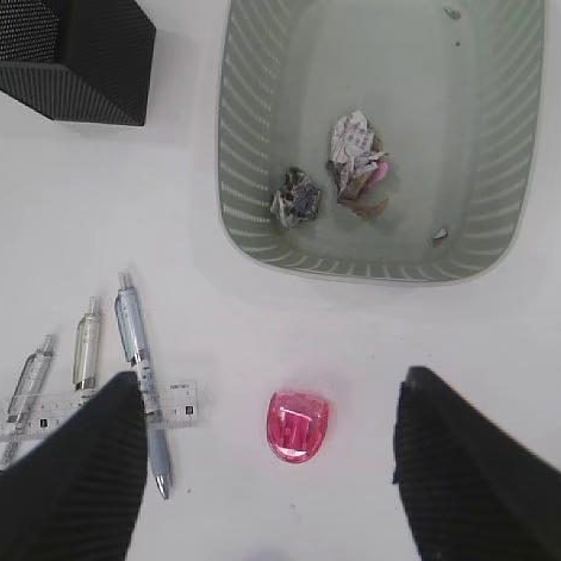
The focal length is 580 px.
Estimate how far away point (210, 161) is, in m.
0.398
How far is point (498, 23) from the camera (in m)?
0.346
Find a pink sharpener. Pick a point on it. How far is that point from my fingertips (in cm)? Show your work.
Where the fingertips would meet: pixel (267, 386), depth ≈ 12.1 cm
Pink sharpener: pixel (298, 416), depth ≈ 35.9 cm
Forward = object depth - fingertip depth = 35.9 - 12.1 = 23.8 cm
Right of the fingertips ≈ 1.6 cm
Down from the fingertips ≈ 6.8 cm
Distance = √(forward² + right² + down²) = √(23.8² + 1.6² + 6.8²) = 24.8 cm
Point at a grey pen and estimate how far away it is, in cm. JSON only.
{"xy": [129, 312], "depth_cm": 39.1}
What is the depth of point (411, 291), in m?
0.370
